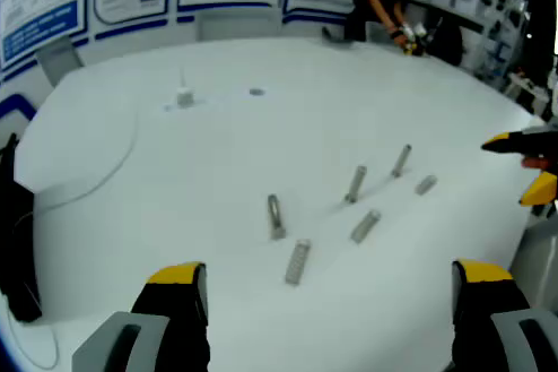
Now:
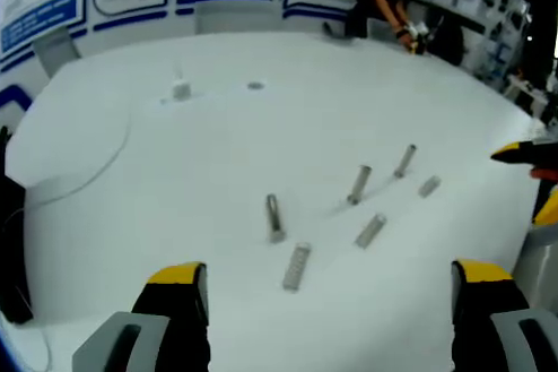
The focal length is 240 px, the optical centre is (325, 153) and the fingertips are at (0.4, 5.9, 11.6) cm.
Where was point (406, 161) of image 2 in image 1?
[402, 160]
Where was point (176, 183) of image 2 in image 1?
[181, 186]
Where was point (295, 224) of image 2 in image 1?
[295, 222]
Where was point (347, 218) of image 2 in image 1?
[345, 216]
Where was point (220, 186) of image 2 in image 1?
[223, 187]
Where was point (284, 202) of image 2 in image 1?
[284, 201]
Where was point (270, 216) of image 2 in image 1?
[271, 215]
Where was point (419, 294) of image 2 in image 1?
[420, 294]
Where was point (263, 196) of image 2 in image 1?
[264, 197]
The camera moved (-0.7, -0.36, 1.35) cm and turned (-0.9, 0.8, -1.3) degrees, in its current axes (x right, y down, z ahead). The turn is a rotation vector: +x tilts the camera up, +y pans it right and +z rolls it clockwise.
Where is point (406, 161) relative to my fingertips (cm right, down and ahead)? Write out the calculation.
Same point in image 1: (402, 160)
Lens distortion: small
With the camera's turn undone = (402, 160) rotated by (0.9, -0.8, 1.3) degrees = (398, 158)
Shift in x = 398 − 406 = -8 px, too small to triangulate
Estimated depth ≈ 35.2 cm
Right of the camera ≈ 12.3 cm
Down from the camera ≈ 1.2 cm
Offset = (right, down, depth) − fingertips = (12.3, 1.2, 35.2) − (0.4, 5.9, 11.6) = (11.9, -4.7, 23.6) cm
Would the fingertips close on that exact spot? no
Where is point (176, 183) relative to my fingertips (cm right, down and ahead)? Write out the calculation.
Same point in image 1: (181, 186)
Lens distortion: too large to triangulate
Estimated depth ≈ 26.2 cm
Right of the camera ≈ -18.9 cm
Down from the camera ≈ 3.9 cm
Offset = (right, down, depth) − fingertips = (-18.9, 3.9, 26.2) − (0.4, 5.9, 11.6) = (-19.3, -2.0, 14.6) cm
Would the fingertips close on that exact spot? no
